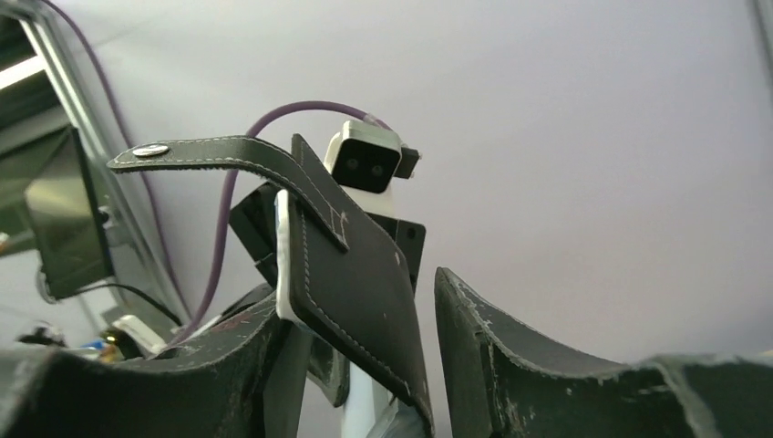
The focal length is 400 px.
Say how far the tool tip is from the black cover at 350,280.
25 mm
